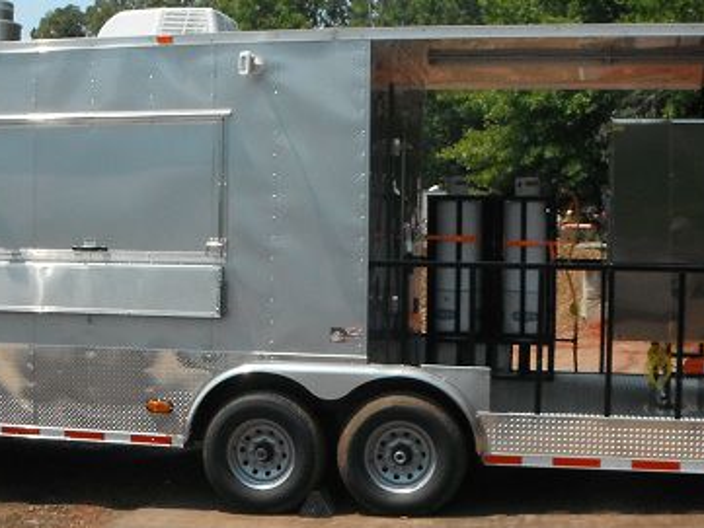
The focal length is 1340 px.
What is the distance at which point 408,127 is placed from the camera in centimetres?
965

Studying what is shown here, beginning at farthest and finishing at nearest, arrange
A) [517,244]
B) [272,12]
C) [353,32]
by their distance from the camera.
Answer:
[272,12], [517,244], [353,32]

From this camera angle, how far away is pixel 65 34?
186 feet

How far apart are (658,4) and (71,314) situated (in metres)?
10.6

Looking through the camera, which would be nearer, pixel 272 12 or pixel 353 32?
pixel 353 32

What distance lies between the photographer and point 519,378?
9673 millimetres

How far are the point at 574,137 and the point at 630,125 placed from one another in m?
11.8

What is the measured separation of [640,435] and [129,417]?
2980 mm

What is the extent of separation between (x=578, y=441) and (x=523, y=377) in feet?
6.35

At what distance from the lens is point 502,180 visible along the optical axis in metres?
22.1

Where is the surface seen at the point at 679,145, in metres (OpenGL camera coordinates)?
(2.06, 0.75, -8.63)

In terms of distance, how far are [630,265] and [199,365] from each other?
104 inches

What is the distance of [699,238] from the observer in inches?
343

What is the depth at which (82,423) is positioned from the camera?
8.07 m

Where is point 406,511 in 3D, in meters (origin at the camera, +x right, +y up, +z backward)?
(0.32, -1.45, -7.87)

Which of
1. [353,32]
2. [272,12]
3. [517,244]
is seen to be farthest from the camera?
[272,12]

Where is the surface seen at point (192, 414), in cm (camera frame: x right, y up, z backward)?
(-95, -89, -789)

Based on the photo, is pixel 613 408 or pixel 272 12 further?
pixel 272 12

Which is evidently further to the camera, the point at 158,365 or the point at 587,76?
the point at 587,76

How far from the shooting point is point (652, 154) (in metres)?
8.64

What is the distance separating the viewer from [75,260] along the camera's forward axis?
807cm

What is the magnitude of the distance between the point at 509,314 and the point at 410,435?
1720 millimetres

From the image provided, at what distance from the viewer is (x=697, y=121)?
28.3 ft
